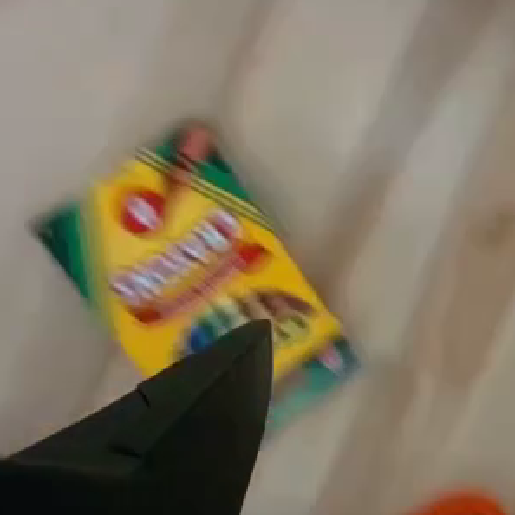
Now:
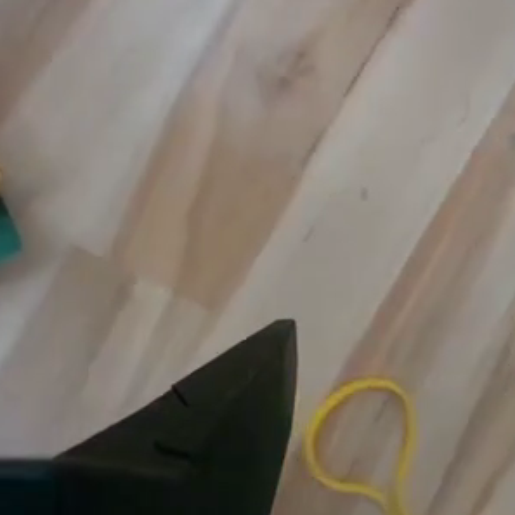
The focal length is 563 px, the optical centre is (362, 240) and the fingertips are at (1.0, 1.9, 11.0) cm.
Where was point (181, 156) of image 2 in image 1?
[437, 293]
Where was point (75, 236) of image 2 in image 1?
[382, 351]
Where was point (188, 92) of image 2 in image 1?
[438, 253]
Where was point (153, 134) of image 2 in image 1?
[420, 283]
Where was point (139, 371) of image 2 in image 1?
[423, 434]
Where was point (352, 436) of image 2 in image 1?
out of view
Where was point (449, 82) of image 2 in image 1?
out of view
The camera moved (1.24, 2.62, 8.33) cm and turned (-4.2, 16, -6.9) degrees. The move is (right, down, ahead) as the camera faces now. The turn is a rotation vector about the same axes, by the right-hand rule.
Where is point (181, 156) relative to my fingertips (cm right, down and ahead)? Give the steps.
Same point in image 1: (437, 293)
Lens distortion: small
With the camera's turn undone = (437, 293) rotated by (4.2, -16, 6.9) degrees = (275, 251)
Shift in y = 251 - 156 = 95 px
Pixels from centre = 251 - 240 = 11 px
Depth = (focal length * move down - pixels from centre * move ahead) / shift = (563 * 2.62 - 11 * 8.33) / 95 = (1475.06 - 91.63) / 95 = 1383.43 / 95 = 14.6 cm
Right of the camera = (x - centre x) * depth / focal length = (181 - 362) * 14.6 / 563 = -4.7 cm
Down from the camera = (y - centre y) * depth / focal length = (156 - 240) * 14.6 / 563 = -2.2 cm
From the fingertips = (right, down, depth) - fingertips = (-4.7, -2.2, 14.6) - (1.0, 1.9, 11.0) = (-5.7, -4.1, 3.6) cm
If I closed now, would that point be between the fingertips? no
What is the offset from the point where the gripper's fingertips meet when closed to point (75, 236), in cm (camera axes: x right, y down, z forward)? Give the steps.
Same point in image 1: (382, 351)
Lens distortion: small
With the camera's turn undone = (382, 351) rotated by (4.2, -16, 6.9) degrees = (212, 303)
Shift in x = 212 - 75 = 137 px
Pixels from centre = 212 - 362 = -150 px
Depth = (focal length * move right - pixels from centre * move ahead) / shift = (563 * 1.24 - (-150) * 8.33) / 137 = (698.12 - (-1249.5)) / 137 = 1947.62 / 137 = 14.2 cm
Right of the camera = (x - centre x) * depth / focal length = (75 - 362) * 14.2 / 563 = -7.2 cm
Down from the camera = (y - centre y) * depth / focal length = (236 - 240) * 14.2 / 563 = -0.1 cm
From the fingertips = (right, down, depth) - fingertips = (-7.2, -0.1, 14.2) - (1.0, 1.9, 11.0) = (-8.2, -2.0, 3.2) cm
If I closed now, would that point be between the fingertips? no
